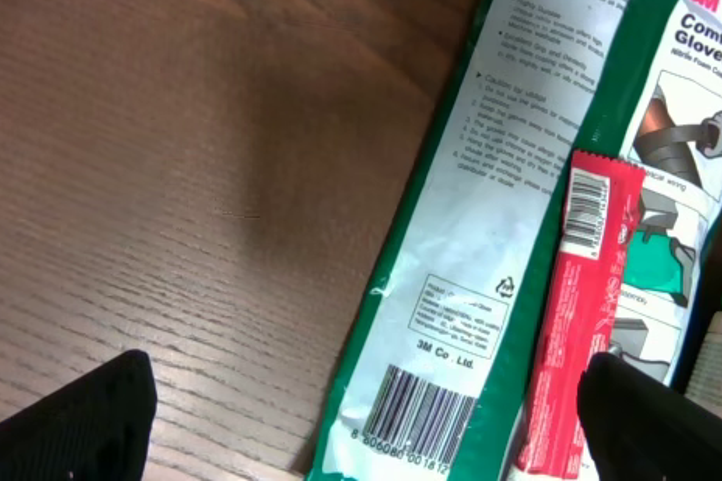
**Question:** Which way should I slide the picture under the crop box to centre the green pack, right or left? Answer in JSON.
**Answer:** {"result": "left"}

**Question:** From the viewpoint of someone facing the lens, which side is the black printed barcode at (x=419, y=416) on when compared to the green pack, left or right? Answer in JSON.
**Answer:** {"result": "right"}

**Question:** If the photo is revealed on screen with an upward wipe, which of the black printed barcode or the green pack shows up first? Answer in JSON.
**Answer:** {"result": "the black printed barcode"}

